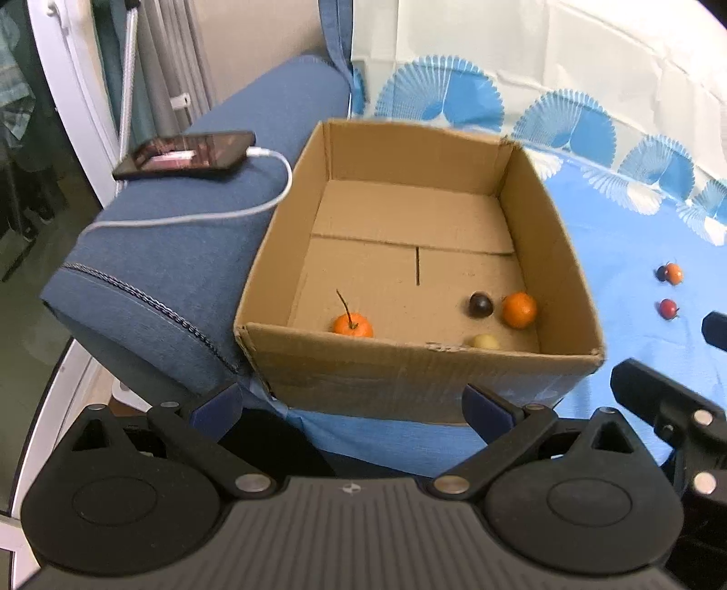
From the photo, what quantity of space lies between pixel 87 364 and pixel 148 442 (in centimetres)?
109.6

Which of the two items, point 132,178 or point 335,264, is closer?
point 132,178

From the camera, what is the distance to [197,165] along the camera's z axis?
285 millimetres

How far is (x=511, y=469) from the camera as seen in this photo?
0.065 m

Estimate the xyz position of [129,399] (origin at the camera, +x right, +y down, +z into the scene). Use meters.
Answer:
(-0.624, 0.269, 0.755)

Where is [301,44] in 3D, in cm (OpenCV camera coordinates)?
(-14.9, -71.4, 72.1)

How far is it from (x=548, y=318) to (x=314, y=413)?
259 millimetres

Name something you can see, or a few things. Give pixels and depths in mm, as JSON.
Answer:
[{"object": "box", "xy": [423, 368], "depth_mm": 232}]

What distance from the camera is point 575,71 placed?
0.474 m

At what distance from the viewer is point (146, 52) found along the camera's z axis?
49.4 cm

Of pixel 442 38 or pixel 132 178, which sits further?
pixel 442 38

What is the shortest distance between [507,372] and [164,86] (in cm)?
88.1

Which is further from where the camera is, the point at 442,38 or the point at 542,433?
the point at 442,38

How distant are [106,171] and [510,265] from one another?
3.652 ft

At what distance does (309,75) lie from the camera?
0.525 m

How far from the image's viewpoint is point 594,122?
53.4 centimetres

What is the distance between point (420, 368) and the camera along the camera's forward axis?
23.2 centimetres

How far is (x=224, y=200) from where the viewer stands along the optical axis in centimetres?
28.4
